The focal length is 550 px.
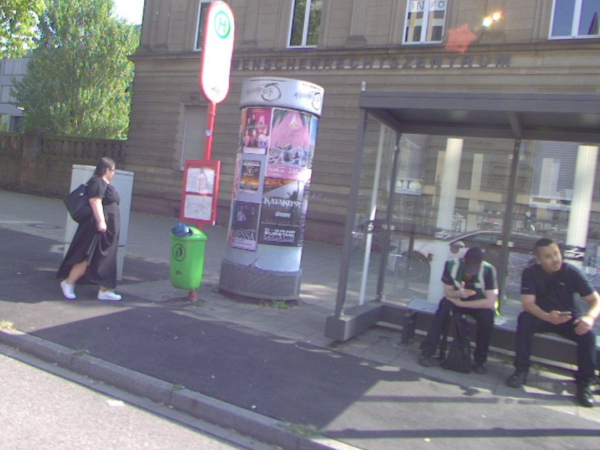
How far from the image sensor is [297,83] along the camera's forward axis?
22.7ft

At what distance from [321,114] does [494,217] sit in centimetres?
806

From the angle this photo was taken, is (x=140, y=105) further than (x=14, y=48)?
No

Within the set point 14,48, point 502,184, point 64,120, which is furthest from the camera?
point 64,120

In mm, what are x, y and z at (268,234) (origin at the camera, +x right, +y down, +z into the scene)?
(-414, 122, 7007)

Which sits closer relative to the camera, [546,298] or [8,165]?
[546,298]

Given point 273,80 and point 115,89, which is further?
point 115,89

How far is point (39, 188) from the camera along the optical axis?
67.1ft

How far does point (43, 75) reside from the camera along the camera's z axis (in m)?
34.4

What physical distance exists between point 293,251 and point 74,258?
279 cm

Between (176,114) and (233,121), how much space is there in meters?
2.26

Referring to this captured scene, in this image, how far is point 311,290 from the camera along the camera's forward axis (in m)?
8.74

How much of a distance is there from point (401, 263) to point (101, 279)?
861 centimetres

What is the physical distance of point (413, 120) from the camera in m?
6.71

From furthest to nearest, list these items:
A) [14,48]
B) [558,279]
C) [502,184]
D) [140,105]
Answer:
[14,48] > [140,105] > [502,184] > [558,279]

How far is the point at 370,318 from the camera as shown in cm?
637

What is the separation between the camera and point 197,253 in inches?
251

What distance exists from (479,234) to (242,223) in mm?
8608

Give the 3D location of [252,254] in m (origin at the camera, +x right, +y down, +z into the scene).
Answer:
(-0.62, 0.36, 7.05)

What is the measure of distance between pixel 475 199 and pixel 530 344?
30.6ft

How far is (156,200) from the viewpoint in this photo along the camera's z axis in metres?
18.1

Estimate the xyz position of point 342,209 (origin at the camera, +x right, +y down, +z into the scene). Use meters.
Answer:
(1.15, -0.42, 15.55)

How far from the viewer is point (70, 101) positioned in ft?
114
